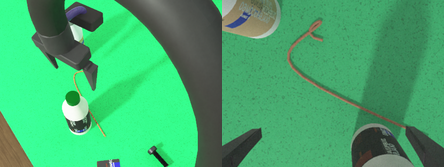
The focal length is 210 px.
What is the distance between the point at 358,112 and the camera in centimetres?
26.0

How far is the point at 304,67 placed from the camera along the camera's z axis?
0.847ft

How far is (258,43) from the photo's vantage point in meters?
0.26

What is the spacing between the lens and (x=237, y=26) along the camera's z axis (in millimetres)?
188

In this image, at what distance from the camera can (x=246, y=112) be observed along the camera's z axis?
26.8 centimetres

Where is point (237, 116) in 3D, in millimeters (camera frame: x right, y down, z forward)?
(-113, 40, 269)

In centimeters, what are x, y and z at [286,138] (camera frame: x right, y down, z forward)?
(-5.6, 6.9, 26.9)

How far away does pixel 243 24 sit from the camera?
190 mm

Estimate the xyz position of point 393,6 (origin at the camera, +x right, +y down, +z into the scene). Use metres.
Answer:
(0.073, -0.092, 0.244)

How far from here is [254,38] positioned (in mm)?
258

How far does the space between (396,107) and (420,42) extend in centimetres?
8.6

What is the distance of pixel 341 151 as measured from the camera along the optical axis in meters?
0.27

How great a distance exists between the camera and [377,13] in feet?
0.81
